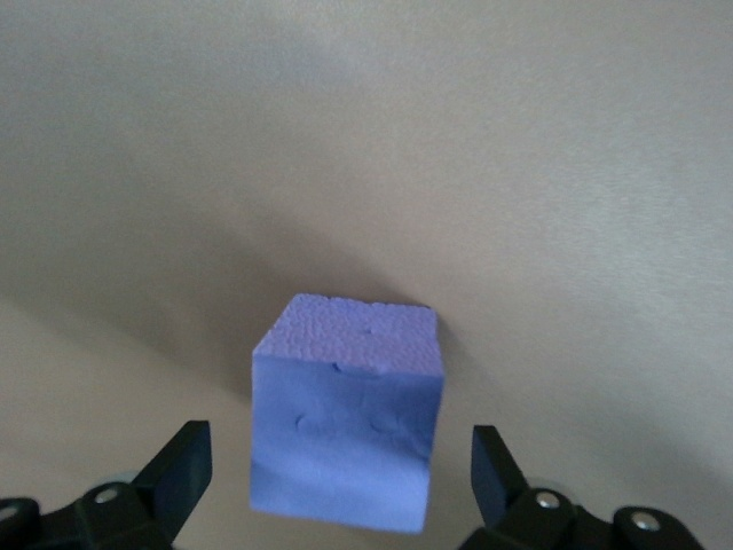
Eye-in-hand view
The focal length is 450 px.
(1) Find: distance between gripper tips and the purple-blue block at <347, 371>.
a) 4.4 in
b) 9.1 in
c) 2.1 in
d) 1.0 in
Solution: c
